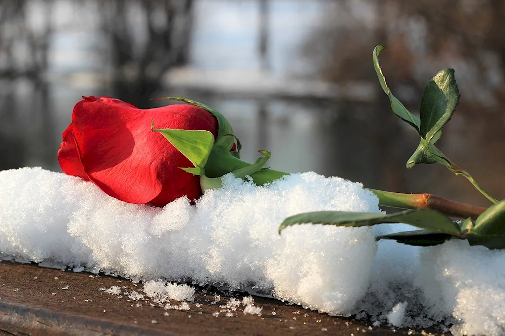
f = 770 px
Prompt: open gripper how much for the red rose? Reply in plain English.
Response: The true width of the red rose is 5.1 cm.

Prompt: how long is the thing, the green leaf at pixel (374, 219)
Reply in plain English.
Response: The actual length of the green leaf at pixel (374, 219) is close to 5.6 cm.

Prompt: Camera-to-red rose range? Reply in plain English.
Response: The picture puts the red rose at a depth of 30.5 cm.

